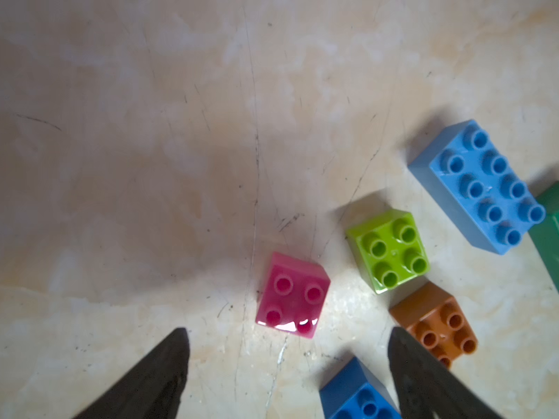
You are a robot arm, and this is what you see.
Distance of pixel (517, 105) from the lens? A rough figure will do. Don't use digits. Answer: thirteen centimetres
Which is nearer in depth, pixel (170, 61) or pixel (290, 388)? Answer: pixel (170, 61)
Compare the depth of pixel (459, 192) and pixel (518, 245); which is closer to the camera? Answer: pixel (459, 192)
